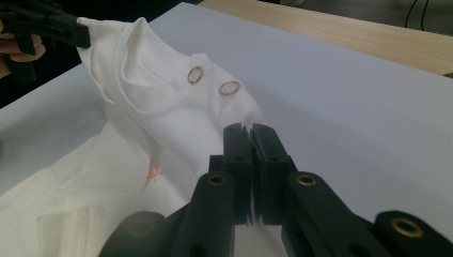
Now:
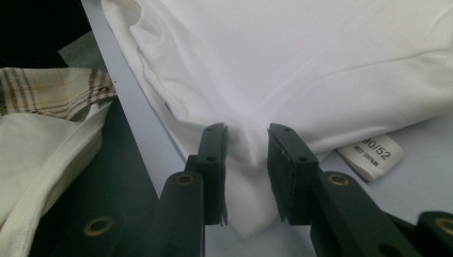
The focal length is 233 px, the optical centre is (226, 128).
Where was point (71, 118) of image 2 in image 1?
out of view
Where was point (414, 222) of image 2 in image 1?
on the gripper
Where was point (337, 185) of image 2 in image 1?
on the gripper
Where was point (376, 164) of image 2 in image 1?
out of view
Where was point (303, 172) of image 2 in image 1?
on the gripper
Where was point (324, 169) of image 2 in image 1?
on the gripper
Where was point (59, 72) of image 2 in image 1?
out of view
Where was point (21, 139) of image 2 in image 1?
out of view
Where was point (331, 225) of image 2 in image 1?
on the gripper
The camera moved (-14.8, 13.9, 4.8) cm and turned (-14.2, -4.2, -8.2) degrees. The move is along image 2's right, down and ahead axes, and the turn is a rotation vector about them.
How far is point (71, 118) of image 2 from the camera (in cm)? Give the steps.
Same point in image 1: out of view, so can't triangulate
Depth by eye ~ 30.5 cm
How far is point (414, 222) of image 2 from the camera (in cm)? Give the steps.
Same point in image 1: it moves with the camera, so can't triangulate
Depth by eye ~ 9.8 cm
